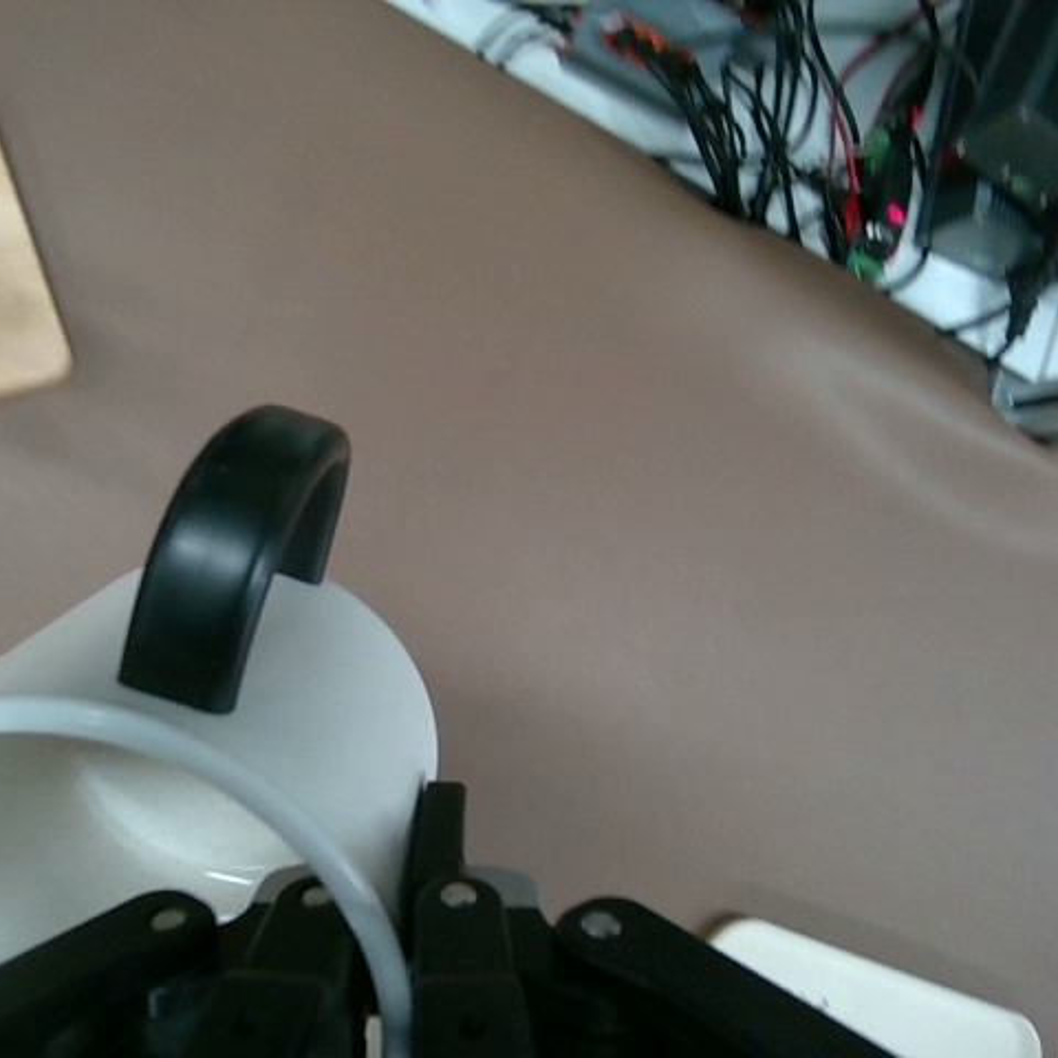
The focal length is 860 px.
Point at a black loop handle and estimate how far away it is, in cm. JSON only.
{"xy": [236, 552], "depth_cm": 11.3}
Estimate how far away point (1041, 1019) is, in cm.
63.7
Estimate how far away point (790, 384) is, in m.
0.581
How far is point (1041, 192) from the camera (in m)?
0.557
